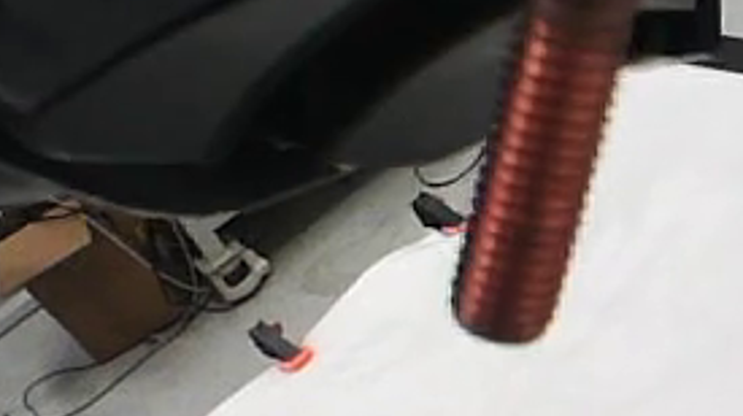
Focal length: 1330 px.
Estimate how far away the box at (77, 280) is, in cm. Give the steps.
Physical size: about 28.8 cm
Edge pixels: (44, 223), (120, 351)
Apparent size = sqrt((120 - 44)^2 + (351 - 223)^2) = 149 px
Depth = focal length * physical size / apparent size = 1330 * 28.8 / 149 = 257.1 cm
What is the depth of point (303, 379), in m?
0.718
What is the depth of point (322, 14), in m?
0.107
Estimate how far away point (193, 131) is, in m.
0.127
